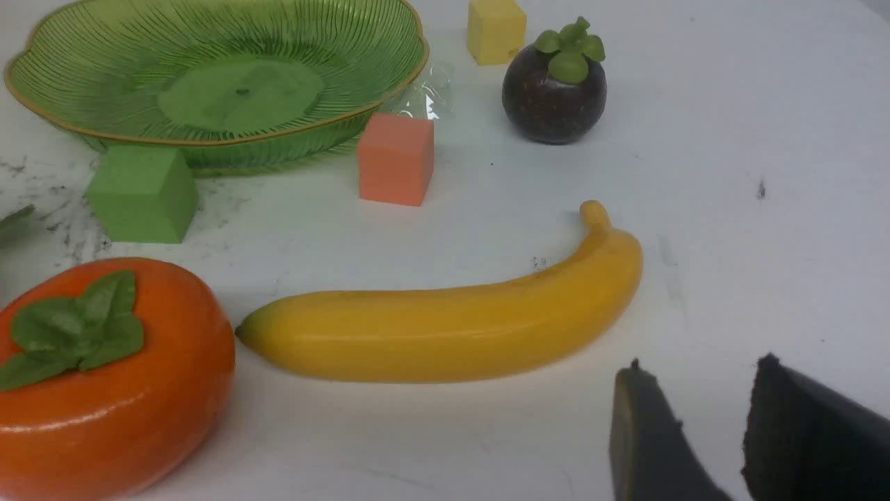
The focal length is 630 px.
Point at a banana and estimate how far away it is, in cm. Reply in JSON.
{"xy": [445, 324], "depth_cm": 25.5}
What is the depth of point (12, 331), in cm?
20.4
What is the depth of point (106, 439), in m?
0.192
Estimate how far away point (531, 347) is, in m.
0.261
